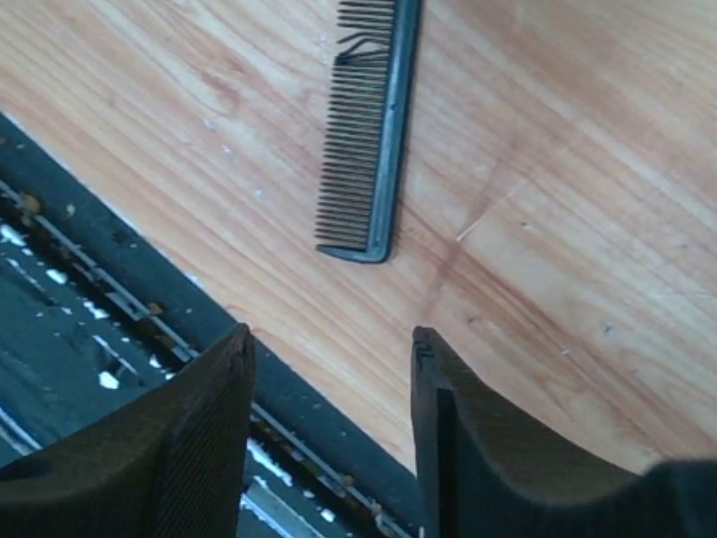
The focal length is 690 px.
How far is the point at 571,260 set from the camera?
0.199 meters

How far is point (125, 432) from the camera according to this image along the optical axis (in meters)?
0.087

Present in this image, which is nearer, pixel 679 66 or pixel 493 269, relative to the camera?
pixel 679 66

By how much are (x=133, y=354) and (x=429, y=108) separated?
137mm

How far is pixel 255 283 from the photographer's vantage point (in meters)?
0.229

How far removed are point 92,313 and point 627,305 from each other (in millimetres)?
182

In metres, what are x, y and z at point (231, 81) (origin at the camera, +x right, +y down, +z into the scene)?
(-0.040, -0.059, 0.217)

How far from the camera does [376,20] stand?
20.0 centimetres

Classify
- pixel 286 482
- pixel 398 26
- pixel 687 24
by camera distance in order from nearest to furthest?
pixel 687 24
pixel 398 26
pixel 286 482

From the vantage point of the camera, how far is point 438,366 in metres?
0.114

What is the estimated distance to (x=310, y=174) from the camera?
0.707 ft

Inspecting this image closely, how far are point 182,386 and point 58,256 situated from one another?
17.7 cm

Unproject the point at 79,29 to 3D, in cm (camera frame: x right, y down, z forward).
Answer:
(-9.3, -8.0, 22.9)

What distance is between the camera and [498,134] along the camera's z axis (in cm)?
19.7

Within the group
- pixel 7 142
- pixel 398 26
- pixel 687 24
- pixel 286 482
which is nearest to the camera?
pixel 687 24

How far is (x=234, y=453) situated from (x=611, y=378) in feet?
0.414

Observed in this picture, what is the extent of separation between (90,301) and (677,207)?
0.198 metres

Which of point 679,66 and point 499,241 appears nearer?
point 679,66

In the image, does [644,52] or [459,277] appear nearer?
[644,52]

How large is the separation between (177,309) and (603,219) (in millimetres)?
152

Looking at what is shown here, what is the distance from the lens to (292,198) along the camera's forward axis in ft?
0.719

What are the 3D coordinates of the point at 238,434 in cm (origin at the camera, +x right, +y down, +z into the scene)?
(-2.1, 2.9, 12.2)

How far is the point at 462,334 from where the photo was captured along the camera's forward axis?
0.212 metres
